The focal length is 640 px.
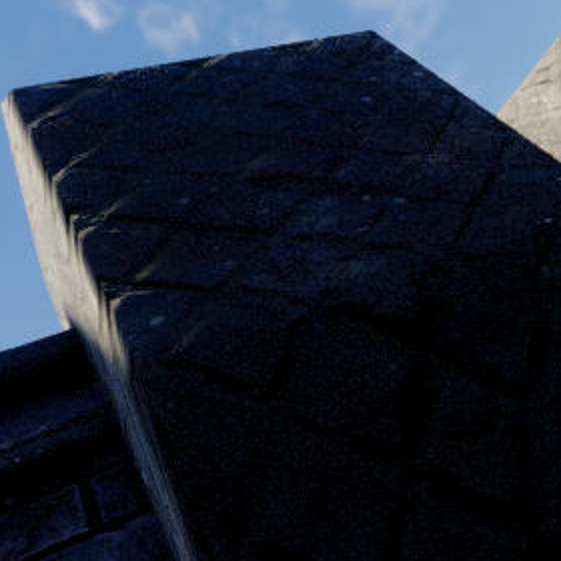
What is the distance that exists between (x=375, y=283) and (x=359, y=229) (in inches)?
6.9

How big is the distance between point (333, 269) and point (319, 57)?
1.08m

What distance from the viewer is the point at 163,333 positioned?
129cm

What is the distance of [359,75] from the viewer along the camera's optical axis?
2140mm

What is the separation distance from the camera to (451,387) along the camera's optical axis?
53.4 inches

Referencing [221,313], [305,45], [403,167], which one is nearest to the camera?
[221,313]

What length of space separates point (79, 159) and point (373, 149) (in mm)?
797

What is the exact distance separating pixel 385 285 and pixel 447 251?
200mm

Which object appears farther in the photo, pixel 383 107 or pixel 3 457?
pixel 383 107

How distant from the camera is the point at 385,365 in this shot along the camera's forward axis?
53.1 inches

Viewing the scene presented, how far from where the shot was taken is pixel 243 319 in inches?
52.5

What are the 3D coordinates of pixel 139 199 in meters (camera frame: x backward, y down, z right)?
(-1.60, -0.20, -0.34)

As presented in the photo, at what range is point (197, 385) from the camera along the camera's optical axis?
125 cm

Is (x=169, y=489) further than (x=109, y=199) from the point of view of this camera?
No

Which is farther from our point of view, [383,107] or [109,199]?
[383,107]

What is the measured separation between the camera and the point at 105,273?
1409 millimetres

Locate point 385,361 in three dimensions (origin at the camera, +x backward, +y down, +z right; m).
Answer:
(-1.35, 0.17, 0.23)

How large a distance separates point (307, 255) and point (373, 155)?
48 centimetres

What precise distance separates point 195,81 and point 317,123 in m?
0.44

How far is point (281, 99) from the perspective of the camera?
2.00 metres

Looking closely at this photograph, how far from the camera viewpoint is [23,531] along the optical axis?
1538 millimetres

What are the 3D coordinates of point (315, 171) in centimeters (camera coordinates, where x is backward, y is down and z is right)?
(-172, -30, 10)

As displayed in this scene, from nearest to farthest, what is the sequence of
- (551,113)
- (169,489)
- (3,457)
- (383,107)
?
1. (169,489)
2. (3,457)
3. (383,107)
4. (551,113)
